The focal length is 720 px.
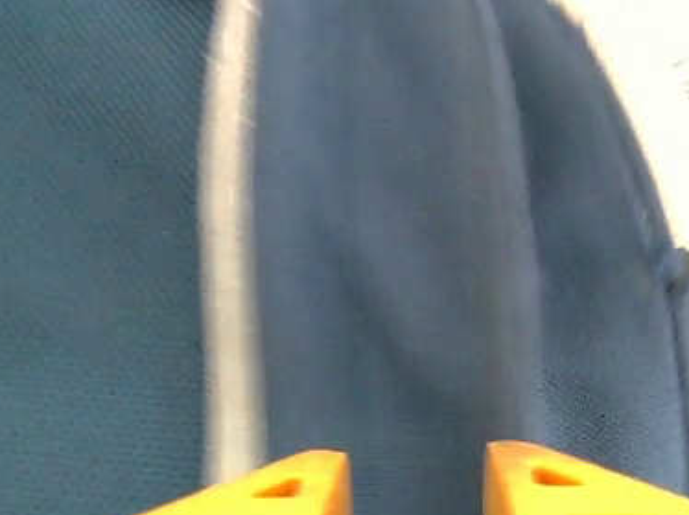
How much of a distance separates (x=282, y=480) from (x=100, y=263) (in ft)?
0.184

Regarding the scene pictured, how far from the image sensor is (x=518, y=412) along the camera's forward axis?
0.100 meters

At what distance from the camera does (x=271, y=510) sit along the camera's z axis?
0.076m

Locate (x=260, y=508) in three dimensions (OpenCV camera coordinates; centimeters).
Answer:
(-0.9, 2.6, 7.7)

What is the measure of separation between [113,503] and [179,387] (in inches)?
0.79

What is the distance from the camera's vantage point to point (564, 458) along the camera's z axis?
0.274ft

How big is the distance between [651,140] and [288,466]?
0.474 m

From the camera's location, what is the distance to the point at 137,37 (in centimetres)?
12.2

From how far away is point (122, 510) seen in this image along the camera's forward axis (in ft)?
0.378

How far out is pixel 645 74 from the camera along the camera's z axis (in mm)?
506

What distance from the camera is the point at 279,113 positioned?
116 millimetres

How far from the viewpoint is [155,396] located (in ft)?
0.382

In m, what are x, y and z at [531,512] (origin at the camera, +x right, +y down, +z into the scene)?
(0.019, 0.026, 0.072)

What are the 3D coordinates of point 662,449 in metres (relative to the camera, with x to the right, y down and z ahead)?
(0.050, 0.031, 0.112)

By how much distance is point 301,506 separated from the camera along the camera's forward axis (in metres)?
0.077
